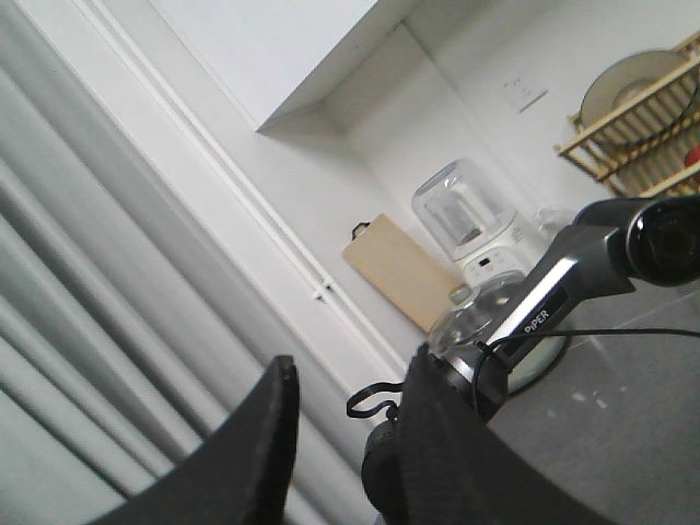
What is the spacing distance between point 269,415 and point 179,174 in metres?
1.013

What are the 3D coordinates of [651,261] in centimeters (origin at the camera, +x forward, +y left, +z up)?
(37.6, -20.8, -1.5)

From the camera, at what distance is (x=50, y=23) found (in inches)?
39.07

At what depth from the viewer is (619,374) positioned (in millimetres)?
814

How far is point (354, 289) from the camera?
1242mm

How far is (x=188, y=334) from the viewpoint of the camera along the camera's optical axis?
2.956 feet

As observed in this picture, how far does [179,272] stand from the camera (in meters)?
0.949

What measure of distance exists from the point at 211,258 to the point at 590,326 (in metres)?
0.705

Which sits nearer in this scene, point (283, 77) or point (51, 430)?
point (51, 430)

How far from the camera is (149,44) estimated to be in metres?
1.165

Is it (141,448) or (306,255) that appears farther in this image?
(306,255)

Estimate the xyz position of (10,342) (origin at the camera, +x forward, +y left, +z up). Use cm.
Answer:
(71.8, 44.9, -13.5)

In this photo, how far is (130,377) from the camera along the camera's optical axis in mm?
794

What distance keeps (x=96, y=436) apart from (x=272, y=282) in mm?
437

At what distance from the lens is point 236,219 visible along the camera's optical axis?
3.576 feet

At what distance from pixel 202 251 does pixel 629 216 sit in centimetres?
76.5

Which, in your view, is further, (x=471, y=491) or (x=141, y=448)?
(x=141, y=448)

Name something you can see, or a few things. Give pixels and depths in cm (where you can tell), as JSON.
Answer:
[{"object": "wooden board", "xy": [399, 268], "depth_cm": 137.2}, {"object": "glass appliance", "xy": [465, 213]}]
